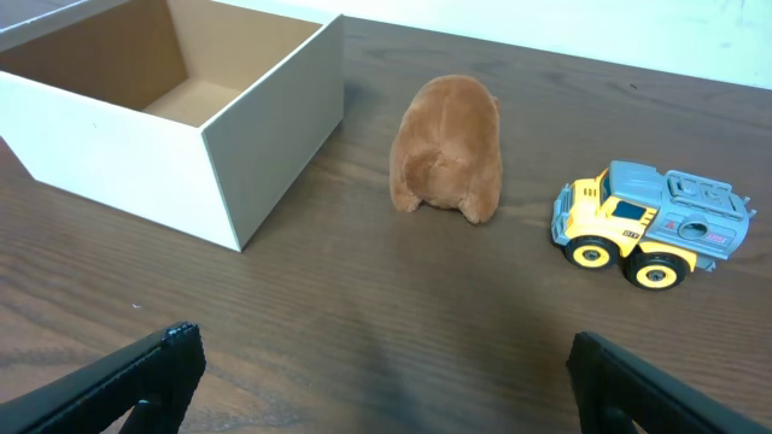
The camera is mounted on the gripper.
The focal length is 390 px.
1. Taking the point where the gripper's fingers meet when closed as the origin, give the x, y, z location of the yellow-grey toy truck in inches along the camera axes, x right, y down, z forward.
[6.7, -1.2, 5.8]
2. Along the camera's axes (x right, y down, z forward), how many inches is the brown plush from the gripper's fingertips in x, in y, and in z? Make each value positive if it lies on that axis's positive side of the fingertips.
[1.8, -3.2, 6.7]
